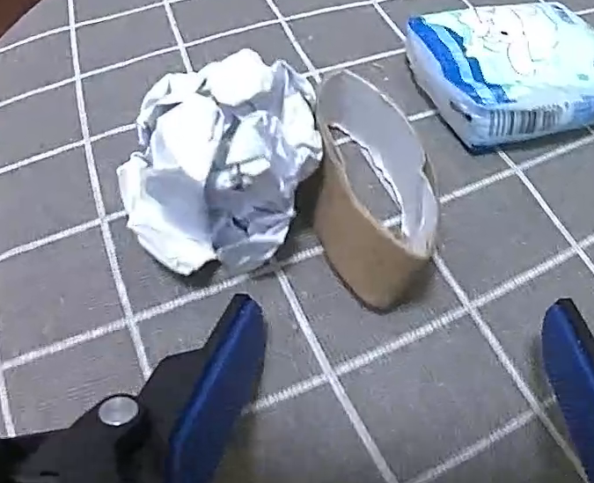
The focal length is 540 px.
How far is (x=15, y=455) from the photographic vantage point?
0.260 feet

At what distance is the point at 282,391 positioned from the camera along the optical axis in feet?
0.41

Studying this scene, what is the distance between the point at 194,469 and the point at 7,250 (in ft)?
0.32

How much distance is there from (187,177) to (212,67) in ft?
0.11

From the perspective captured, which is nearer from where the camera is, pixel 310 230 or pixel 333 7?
pixel 310 230

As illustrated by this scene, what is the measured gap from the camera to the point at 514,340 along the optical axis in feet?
0.43

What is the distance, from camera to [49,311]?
0.441 ft

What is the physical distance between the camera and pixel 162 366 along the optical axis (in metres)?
0.10

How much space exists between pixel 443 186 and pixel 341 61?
6.3 centimetres

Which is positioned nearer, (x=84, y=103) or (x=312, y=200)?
(x=312, y=200)

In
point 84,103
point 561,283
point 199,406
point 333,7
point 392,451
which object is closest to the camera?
point 199,406

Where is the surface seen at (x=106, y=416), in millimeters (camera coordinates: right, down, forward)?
(-32, 29, 82)

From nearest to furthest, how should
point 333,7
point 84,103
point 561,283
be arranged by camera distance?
point 561,283, point 84,103, point 333,7

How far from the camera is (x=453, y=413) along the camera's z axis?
12.2 centimetres

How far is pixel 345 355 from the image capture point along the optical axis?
0.13m

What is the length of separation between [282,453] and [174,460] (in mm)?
45

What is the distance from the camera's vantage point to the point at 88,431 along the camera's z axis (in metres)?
0.08

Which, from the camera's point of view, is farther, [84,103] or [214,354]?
[84,103]

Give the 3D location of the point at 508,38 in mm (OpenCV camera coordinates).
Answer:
(73, -71, 170)

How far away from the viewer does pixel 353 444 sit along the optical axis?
0.390ft

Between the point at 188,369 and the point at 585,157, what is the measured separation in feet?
0.48

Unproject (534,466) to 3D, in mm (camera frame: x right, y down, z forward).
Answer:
(54, 56, 113)
